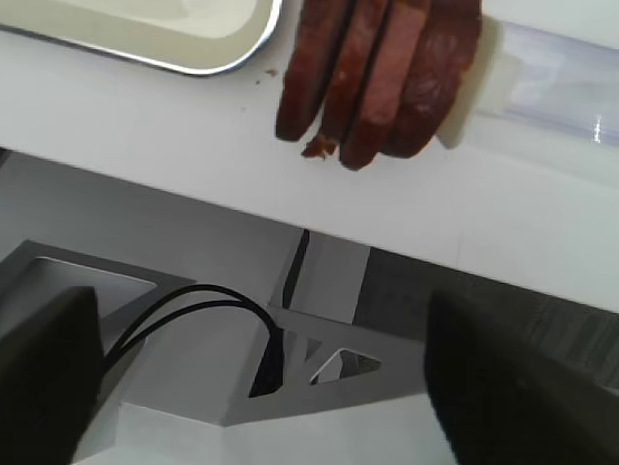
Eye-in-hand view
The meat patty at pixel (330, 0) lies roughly 9 centimeters from the fingertips.
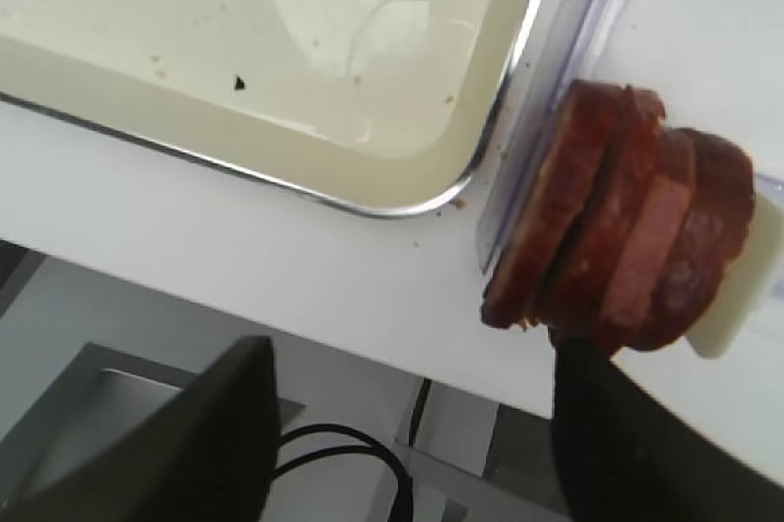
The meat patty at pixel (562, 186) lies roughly 5 centimeters from the fingertips.
